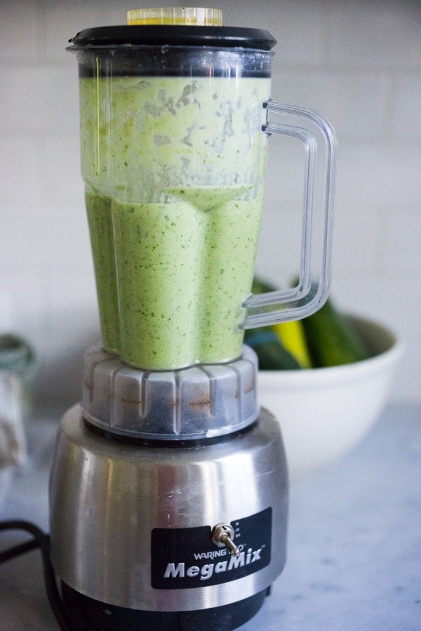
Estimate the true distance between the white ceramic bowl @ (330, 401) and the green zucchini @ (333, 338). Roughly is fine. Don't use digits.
eleven centimetres
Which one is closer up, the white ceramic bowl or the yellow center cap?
the yellow center cap
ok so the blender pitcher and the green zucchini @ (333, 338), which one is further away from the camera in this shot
the green zucchini
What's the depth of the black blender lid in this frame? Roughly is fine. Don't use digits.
sixty-nine centimetres
